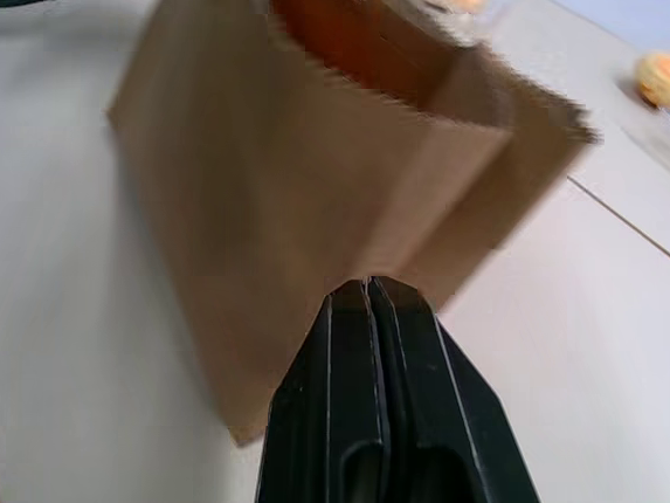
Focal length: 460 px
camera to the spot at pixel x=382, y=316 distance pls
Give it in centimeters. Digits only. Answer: 7.4
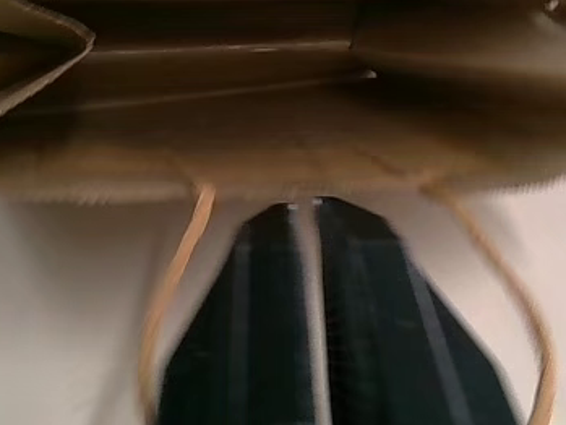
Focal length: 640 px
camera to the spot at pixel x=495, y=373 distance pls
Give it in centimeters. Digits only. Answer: 6.7
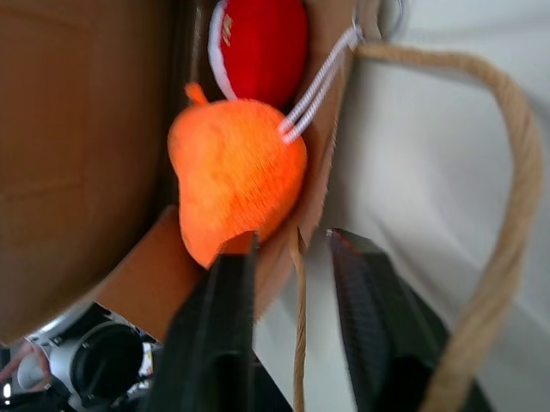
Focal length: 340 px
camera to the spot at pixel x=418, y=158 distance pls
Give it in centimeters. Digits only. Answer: 11.0
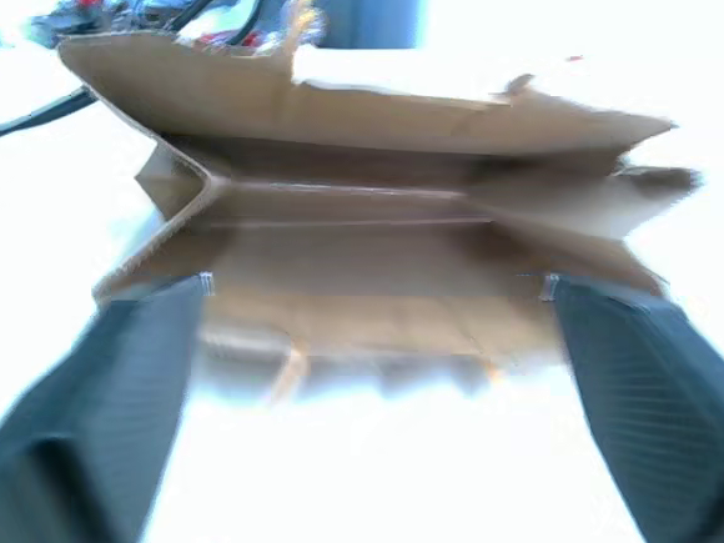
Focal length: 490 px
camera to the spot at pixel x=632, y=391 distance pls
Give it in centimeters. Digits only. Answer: 7.2
